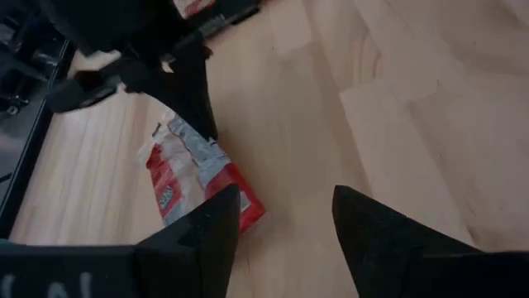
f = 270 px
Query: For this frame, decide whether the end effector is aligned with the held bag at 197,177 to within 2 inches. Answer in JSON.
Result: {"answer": false}
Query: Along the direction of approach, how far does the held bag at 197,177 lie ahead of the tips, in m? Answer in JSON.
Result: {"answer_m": 0.123}
